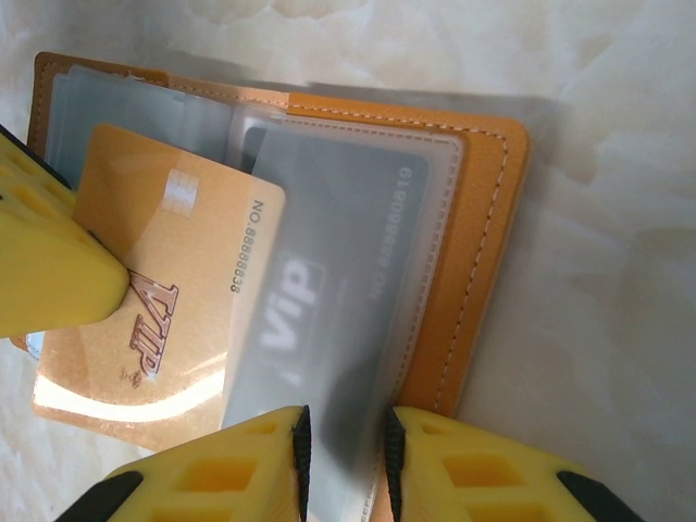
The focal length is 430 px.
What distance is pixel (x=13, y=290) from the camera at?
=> Pixel (x=13, y=290) lies at roughly 93 millimeters from the camera.
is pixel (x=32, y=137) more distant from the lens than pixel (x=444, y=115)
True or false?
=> true
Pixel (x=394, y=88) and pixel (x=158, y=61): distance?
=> Pixel (x=394, y=88) and pixel (x=158, y=61) sit about 86 millimeters from each other.
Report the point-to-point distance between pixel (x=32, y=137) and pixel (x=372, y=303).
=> Straight-line distance, pixel (x=32, y=137) to pixel (x=372, y=303): 136 millimeters.
